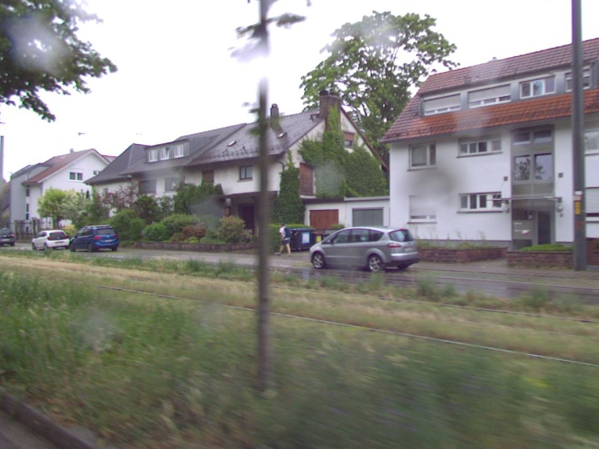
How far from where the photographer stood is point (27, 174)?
67682mm

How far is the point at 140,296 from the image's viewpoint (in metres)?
12.9

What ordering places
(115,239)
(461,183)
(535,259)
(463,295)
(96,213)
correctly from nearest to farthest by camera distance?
1. (463,295)
2. (535,259)
3. (461,183)
4. (115,239)
5. (96,213)

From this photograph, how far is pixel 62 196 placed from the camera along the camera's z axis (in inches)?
2192

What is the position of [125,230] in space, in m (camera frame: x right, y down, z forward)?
(-12.82, 0.38, 40.36)

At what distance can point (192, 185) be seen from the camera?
4351 cm

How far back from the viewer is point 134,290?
14.3 m

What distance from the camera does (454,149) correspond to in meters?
26.4

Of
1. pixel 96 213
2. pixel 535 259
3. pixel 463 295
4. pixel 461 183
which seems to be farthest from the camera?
pixel 96 213

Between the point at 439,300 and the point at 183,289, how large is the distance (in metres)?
6.59

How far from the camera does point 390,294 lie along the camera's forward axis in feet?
39.6

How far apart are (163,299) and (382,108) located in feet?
147

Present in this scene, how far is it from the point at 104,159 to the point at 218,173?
41.0m

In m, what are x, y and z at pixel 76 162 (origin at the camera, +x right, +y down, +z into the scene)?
(-27.29, -7.46, 67.38)

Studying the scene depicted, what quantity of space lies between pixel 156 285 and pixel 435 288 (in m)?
7.98

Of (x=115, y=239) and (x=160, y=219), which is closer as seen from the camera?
(x=115, y=239)

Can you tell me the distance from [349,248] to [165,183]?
30.6 m

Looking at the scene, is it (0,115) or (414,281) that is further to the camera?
(414,281)

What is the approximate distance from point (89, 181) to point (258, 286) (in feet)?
197

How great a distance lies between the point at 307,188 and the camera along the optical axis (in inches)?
1463

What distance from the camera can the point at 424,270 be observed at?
1175cm

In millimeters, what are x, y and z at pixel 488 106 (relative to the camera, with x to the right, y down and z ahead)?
(9749, -5924, 26203)

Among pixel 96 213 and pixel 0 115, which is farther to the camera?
pixel 96 213
